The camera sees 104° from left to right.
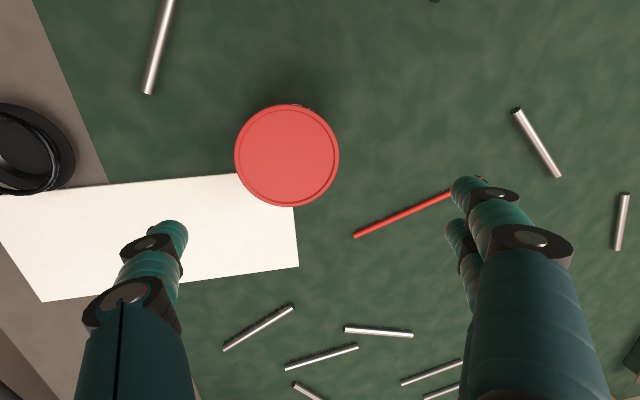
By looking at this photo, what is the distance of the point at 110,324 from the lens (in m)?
0.06

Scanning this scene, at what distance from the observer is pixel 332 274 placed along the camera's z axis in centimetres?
51.5

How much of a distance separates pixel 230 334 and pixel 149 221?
29.8 cm

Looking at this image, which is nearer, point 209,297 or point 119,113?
point 119,113

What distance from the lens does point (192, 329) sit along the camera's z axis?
518 mm

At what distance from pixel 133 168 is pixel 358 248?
402mm

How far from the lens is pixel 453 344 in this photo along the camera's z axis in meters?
0.67

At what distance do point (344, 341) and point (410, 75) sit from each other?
57.9cm

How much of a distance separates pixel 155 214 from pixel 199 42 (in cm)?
26.4

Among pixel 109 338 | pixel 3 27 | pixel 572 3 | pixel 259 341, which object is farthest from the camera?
pixel 259 341

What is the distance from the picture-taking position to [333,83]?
0.37 meters

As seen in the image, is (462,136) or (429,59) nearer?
(429,59)

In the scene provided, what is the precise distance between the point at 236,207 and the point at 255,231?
0.06 meters

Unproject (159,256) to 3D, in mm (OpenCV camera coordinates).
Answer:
(-61, 22, 96)

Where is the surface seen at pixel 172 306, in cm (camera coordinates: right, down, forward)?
(-4.9, 3.5, 8.3)

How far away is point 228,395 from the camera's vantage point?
61.9 cm

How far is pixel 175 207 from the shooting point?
404mm

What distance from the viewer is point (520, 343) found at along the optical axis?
42 mm

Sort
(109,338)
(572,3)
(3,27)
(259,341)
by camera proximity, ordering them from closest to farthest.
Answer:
(109,338) → (3,27) → (572,3) → (259,341)

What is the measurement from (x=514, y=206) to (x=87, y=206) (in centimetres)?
51.6

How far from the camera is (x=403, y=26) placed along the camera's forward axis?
35.4cm

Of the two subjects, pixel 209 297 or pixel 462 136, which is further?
pixel 209 297

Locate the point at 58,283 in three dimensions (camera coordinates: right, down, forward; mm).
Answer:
(-444, 142, 427)
